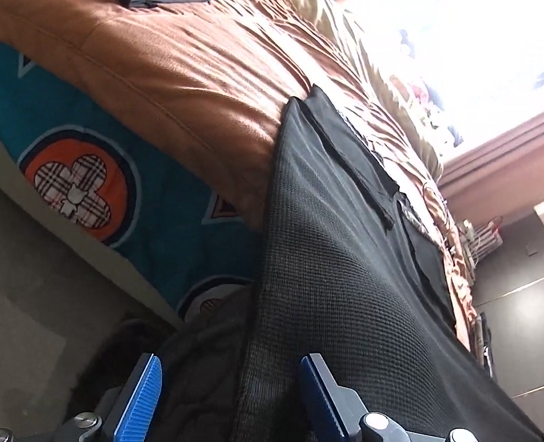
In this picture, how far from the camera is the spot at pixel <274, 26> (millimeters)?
Around 800mm.
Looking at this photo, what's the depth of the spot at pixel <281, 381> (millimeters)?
Estimated at 104mm.
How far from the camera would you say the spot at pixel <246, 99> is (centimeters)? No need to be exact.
Roughly 31cm.
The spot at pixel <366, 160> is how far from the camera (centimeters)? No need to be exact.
Somewhere near 56cm.
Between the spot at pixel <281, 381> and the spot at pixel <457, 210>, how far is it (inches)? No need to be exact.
Just about 96in.
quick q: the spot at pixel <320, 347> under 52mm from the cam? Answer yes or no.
no
